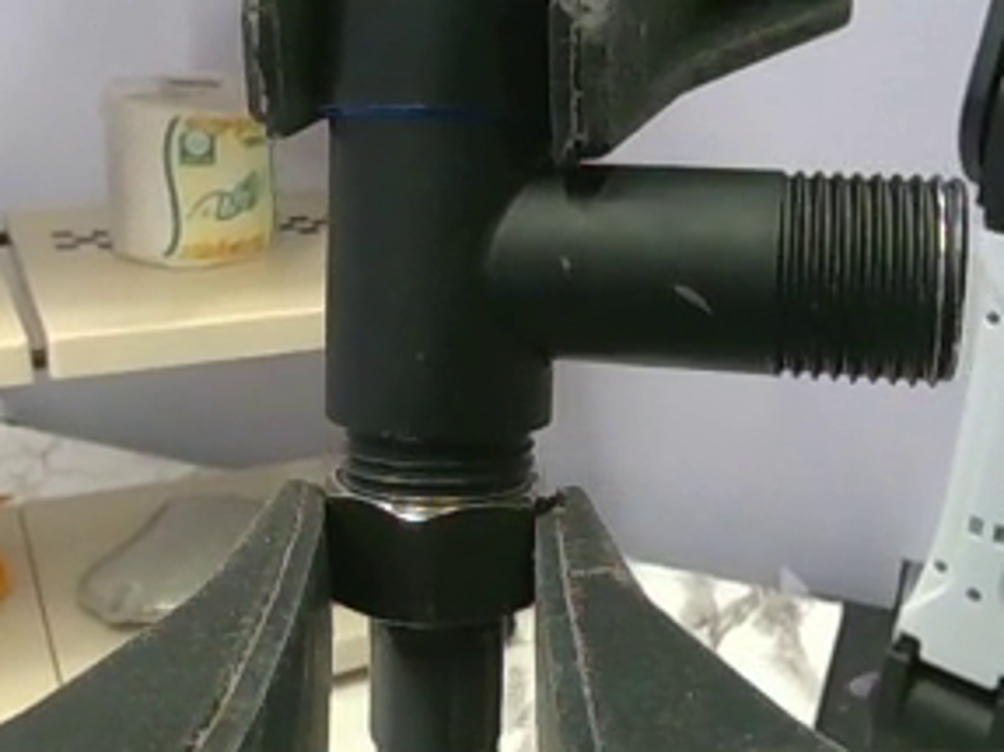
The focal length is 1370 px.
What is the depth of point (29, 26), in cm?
101.7
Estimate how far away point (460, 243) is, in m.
0.132
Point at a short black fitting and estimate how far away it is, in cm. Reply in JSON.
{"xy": [750, 274], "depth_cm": 12.1}
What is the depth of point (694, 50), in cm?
15.3
